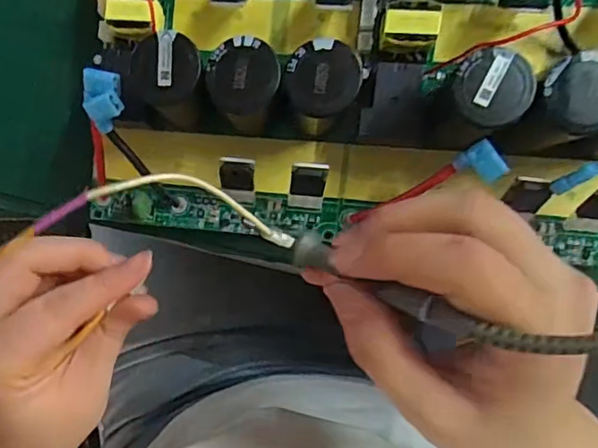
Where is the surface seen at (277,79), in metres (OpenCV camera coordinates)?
(-0.010, -0.055, 0.219)

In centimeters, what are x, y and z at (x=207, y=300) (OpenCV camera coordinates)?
(-7.9, 6.5, 45.7)

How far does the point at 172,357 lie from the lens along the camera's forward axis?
45.0cm

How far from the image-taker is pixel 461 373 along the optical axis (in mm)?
208

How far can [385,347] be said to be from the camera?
0.204m

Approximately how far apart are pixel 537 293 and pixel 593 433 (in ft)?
0.332

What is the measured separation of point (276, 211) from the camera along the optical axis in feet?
0.886

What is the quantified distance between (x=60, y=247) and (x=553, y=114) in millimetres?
199

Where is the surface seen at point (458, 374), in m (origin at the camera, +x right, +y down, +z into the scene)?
(0.056, 0.055, 0.208)

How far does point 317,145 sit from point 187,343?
0.826ft

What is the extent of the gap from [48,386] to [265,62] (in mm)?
166

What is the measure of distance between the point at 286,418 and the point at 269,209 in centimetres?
14.1

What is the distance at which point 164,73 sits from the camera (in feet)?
0.711

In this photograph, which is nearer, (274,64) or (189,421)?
(274,64)

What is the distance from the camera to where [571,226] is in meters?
0.270

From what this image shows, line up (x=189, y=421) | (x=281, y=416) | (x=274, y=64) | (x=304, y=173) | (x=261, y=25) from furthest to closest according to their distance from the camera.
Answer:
(x=189, y=421), (x=281, y=416), (x=261, y=25), (x=304, y=173), (x=274, y=64)

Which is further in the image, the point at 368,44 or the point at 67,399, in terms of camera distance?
the point at 368,44

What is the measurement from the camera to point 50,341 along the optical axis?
212 millimetres

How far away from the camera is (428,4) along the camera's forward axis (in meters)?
0.250

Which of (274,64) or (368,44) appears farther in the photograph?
(368,44)

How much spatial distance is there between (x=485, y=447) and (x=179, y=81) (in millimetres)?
180

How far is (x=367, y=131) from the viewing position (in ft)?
0.829

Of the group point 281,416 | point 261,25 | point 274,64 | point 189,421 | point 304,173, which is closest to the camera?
point 274,64
